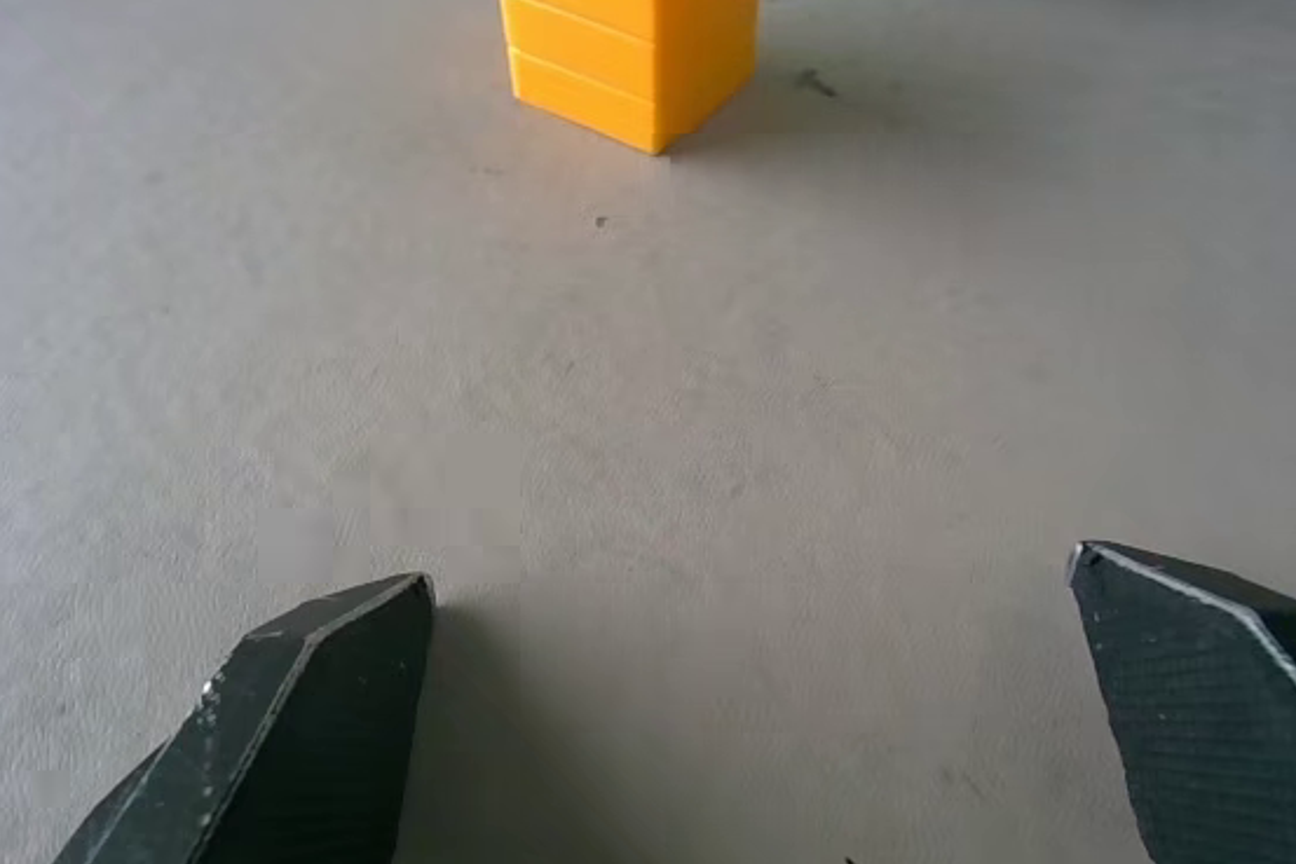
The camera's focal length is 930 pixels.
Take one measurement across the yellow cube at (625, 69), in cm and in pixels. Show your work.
Physical size: about 4.1 cm
Edge pixels: (509, 69), (753, 69)
Apparent size = 753 - 509 = 244 px
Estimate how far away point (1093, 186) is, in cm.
14.5
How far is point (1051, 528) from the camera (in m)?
0.110
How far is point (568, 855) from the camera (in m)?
0.087
